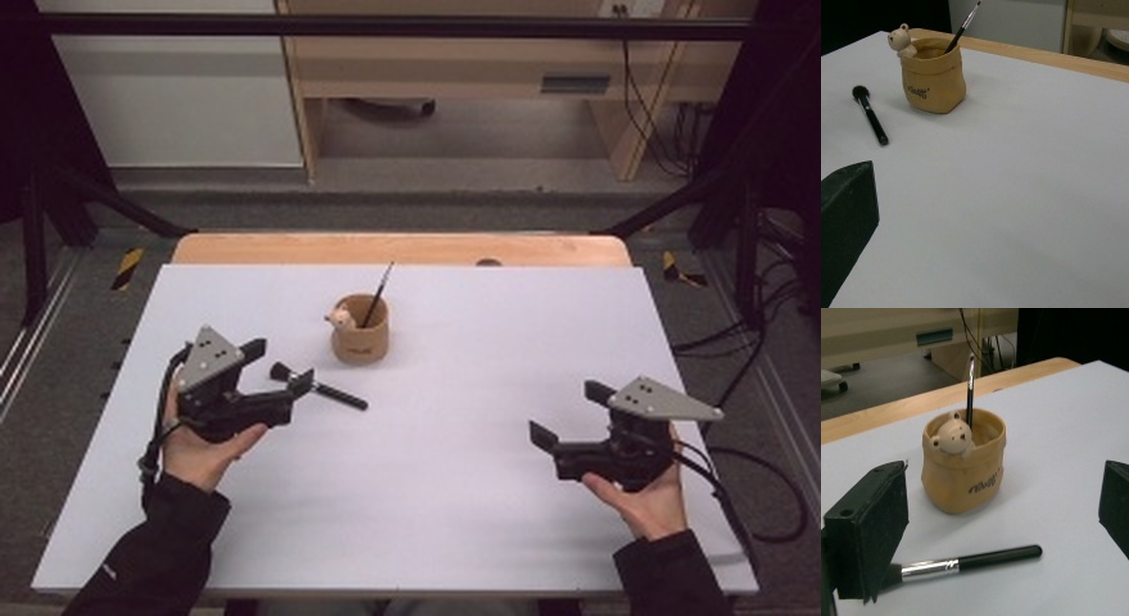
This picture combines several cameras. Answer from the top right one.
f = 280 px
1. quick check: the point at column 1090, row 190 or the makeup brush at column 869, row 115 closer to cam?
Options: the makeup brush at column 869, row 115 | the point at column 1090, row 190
the point at column 1090, row 190
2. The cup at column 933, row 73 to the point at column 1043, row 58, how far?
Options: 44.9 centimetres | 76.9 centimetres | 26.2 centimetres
26.2 centimetres
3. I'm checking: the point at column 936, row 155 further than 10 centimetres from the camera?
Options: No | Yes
Yes
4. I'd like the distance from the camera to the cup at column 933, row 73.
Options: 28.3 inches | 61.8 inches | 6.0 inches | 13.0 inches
13.0 inches
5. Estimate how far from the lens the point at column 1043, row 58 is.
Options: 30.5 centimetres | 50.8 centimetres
50.8 centimetres
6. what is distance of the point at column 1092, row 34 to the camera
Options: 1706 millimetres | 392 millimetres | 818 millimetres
1706 millimetres
